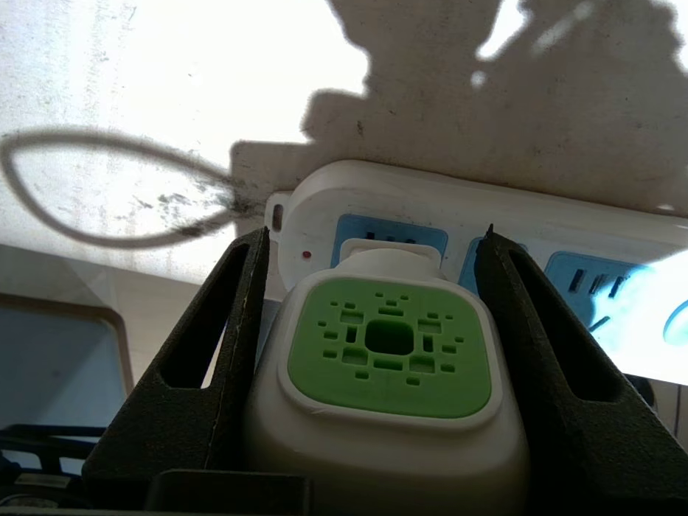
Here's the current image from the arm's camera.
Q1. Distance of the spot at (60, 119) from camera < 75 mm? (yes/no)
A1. No.

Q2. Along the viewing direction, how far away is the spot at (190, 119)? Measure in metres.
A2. Roughly 0.18 m.

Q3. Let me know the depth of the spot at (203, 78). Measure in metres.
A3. Roughly 0.17 m.

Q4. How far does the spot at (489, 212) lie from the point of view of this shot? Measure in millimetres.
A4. Roughly 165 mm.

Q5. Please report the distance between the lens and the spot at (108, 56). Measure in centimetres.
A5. Roughly 17 cm.

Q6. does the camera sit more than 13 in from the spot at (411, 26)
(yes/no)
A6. No.

